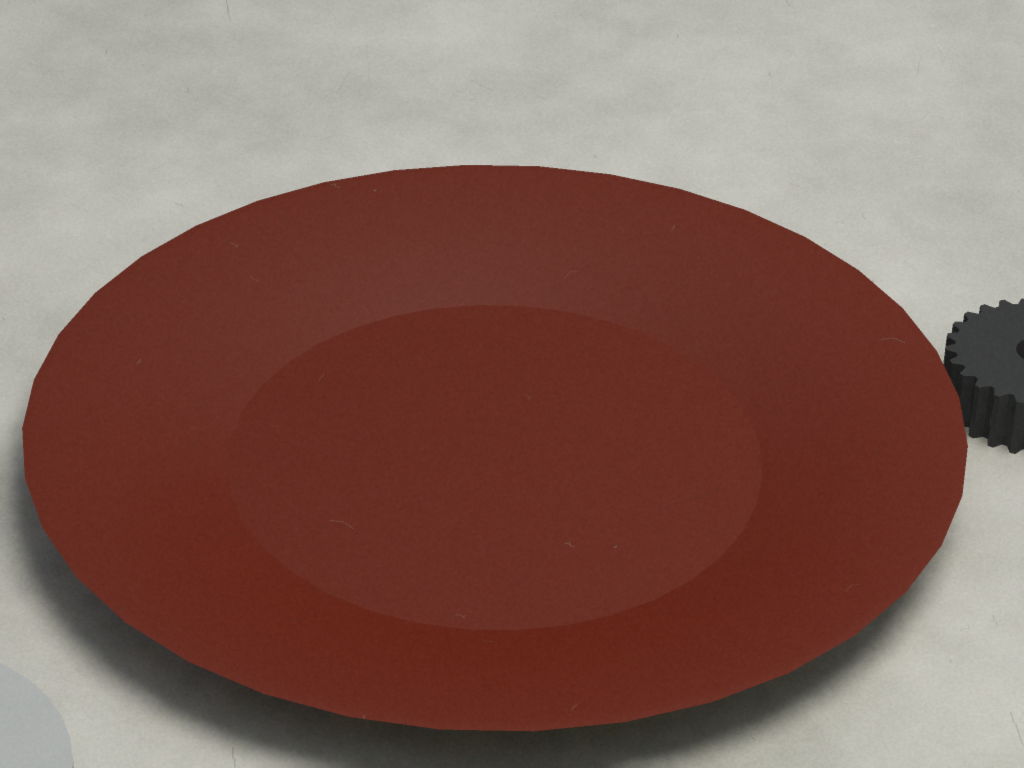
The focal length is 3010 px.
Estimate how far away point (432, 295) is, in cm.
83.4
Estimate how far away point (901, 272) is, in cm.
85.7
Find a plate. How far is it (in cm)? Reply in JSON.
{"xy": [494, 448], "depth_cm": 78.0}
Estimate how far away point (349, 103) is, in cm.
92.8
